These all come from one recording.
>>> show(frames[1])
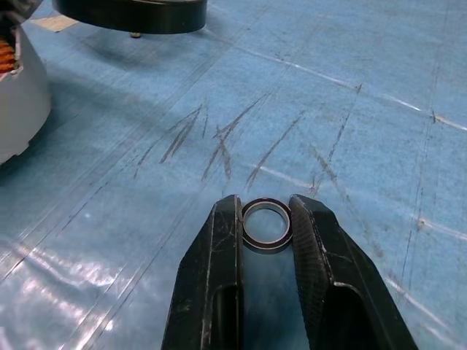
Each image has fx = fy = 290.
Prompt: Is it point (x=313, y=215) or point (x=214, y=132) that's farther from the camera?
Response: Point (x=214, y=132)

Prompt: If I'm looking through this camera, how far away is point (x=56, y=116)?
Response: 13.2 cm

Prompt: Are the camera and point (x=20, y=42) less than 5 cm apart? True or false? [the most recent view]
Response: False

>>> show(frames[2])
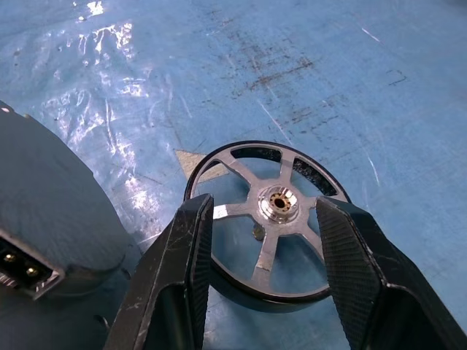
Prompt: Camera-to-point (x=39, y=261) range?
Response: 6.1 cm

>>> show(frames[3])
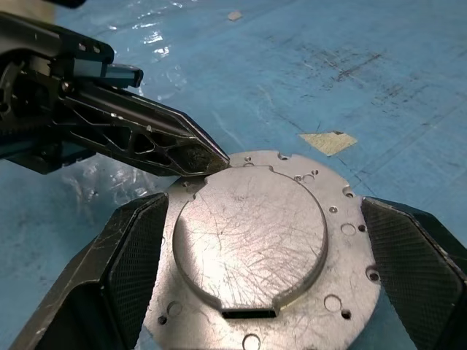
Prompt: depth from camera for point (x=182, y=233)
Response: 10.4 cm

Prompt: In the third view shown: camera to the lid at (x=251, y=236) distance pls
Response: 9.9 cm

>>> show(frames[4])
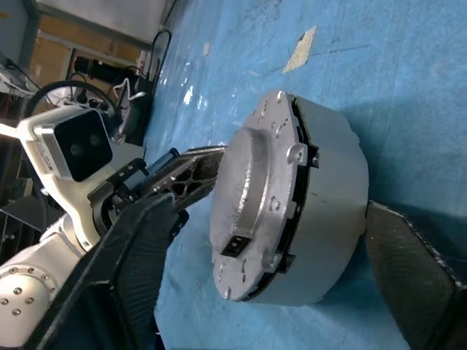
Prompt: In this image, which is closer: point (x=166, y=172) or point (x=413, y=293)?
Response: Point (x=413, y=293)

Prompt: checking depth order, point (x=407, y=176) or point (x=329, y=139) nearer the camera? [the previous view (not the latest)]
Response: Point (x=407, y=176)

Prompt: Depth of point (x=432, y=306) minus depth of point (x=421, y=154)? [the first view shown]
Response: -3.7 cm

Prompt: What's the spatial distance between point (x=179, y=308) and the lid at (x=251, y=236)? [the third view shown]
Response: 3.2 cm

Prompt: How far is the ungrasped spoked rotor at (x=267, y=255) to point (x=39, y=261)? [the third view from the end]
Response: 9.2 cm

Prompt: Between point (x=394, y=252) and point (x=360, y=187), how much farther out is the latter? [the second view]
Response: 9.7 cm

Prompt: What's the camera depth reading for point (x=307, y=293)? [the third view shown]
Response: 8.7 cm

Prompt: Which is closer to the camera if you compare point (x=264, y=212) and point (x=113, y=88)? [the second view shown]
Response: Point (x=264, y=212)

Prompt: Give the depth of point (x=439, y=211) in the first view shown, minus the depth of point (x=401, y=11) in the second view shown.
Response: -15.2 cm

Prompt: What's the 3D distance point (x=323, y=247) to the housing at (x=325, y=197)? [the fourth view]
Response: 1.6 cm

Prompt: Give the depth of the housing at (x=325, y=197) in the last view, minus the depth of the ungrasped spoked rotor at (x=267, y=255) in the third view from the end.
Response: -4.1 cm

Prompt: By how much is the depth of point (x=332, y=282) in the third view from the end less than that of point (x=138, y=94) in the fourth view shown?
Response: 59.4 cm

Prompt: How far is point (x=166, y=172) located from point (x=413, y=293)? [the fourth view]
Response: 14.6 cm

